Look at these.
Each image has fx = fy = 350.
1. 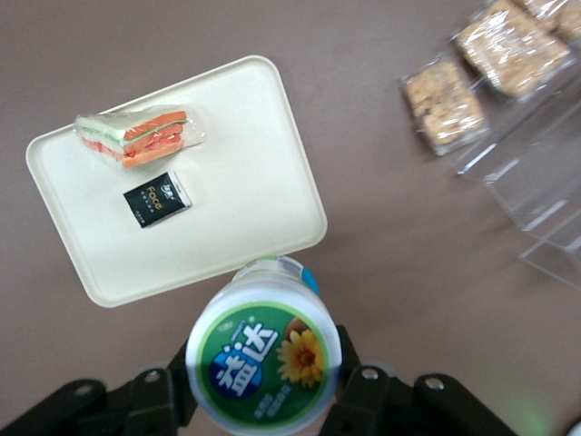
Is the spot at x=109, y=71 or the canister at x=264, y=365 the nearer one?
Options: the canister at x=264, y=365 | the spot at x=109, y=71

the canister at x=264, y=365

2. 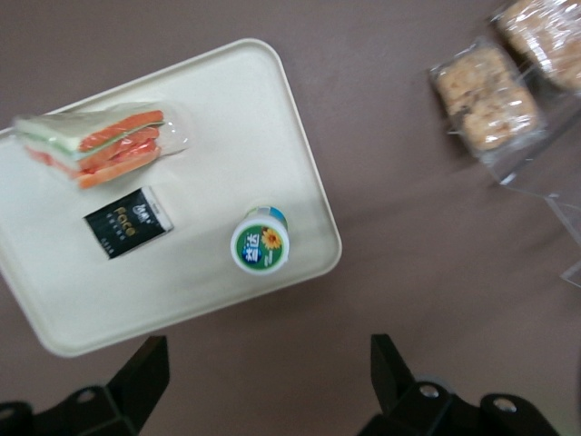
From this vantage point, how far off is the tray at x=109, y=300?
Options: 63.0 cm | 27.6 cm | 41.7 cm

41.7 cm

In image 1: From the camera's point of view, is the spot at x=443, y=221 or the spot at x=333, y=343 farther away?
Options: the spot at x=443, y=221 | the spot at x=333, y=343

the spot at x=443, y=221

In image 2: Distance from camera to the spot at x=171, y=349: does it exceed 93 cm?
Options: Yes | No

No

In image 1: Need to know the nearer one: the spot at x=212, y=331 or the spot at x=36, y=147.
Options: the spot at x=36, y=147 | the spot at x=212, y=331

the spot at x=212, y=331

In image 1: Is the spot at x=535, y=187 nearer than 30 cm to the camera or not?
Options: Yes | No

No

